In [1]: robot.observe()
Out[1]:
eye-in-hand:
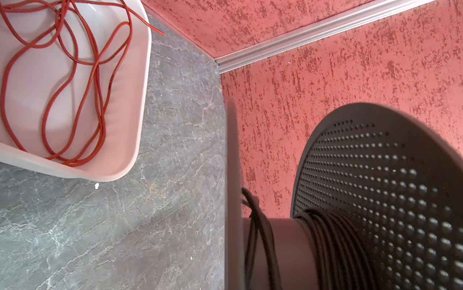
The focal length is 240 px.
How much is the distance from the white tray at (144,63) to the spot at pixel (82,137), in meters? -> Approx. 0.117 m
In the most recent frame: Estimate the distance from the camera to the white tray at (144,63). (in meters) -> Approx. 0.330 m
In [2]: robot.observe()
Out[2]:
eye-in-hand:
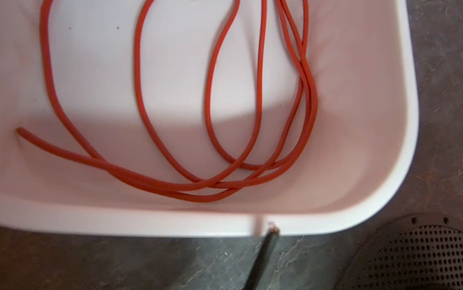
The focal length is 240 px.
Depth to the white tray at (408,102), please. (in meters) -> Approx. 0.093 m
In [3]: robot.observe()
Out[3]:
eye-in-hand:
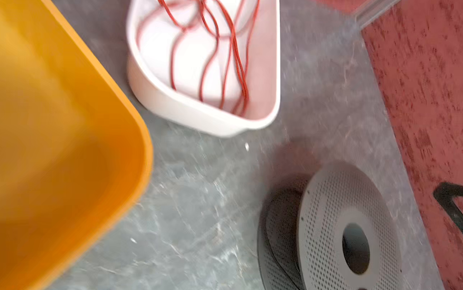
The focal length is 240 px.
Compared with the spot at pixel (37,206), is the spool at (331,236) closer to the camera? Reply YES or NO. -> NO
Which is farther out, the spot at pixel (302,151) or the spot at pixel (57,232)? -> The spot at pixel (302,151)
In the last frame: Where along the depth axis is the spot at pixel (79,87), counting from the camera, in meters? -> Approx. 0.202 m
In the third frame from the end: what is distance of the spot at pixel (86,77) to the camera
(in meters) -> Approx. 0.314 m
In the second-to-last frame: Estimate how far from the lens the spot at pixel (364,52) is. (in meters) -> Approx. 0.117 m
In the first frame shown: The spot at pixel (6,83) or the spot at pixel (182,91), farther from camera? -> The spot at pixel (182,91)
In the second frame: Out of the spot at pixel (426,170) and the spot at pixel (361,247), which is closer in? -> The spot at pixel (361,247)
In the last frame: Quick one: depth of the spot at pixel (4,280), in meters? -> Approx. 0.151 m
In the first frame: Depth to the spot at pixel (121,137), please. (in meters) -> Approx. 0.297 m
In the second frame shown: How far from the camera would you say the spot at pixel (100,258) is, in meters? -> Approx. 0.108 m
